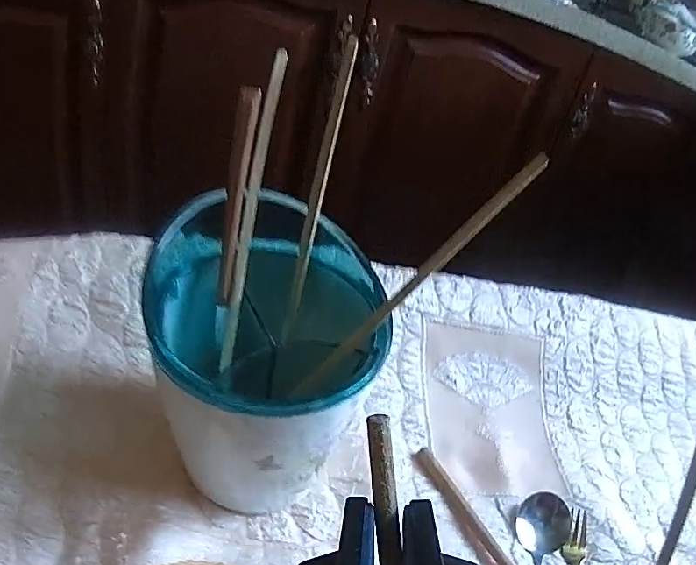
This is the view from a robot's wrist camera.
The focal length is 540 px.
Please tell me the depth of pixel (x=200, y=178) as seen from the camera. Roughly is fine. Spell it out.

Nine hundred twenty-one millimetres

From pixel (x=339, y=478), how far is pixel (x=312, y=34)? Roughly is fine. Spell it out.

Seven hundred millimetres

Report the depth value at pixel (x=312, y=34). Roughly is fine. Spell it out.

Seven hundred eighty-nine millimetres

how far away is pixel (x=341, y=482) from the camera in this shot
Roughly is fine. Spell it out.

Three hundred twelve millimetres

